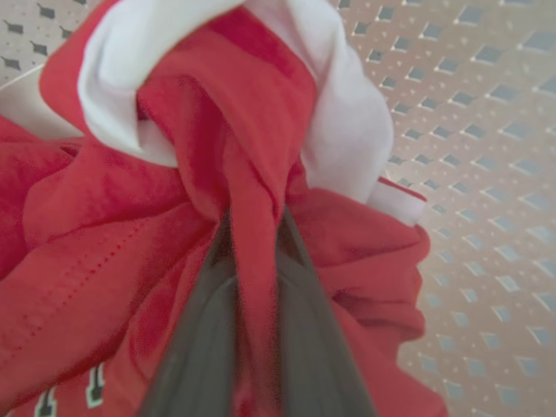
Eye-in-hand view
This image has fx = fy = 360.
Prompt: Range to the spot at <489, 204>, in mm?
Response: 148 mm

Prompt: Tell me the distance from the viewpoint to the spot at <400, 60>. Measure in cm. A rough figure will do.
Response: 14 cm

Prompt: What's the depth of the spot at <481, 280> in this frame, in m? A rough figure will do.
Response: 0.16 m

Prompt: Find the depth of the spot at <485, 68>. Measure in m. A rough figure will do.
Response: 0.12 m

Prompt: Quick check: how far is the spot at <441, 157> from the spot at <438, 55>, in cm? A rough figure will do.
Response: 5 cm

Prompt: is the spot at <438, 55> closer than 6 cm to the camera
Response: no

